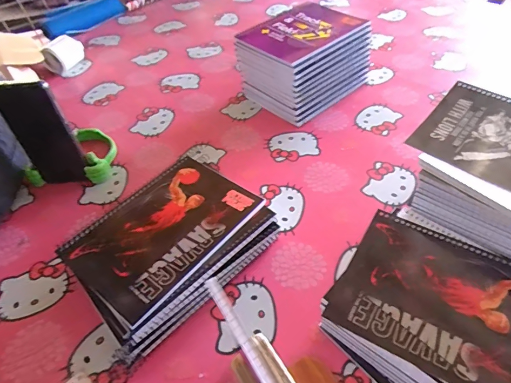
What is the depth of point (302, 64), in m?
0.64
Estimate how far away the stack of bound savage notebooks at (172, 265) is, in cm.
46.1
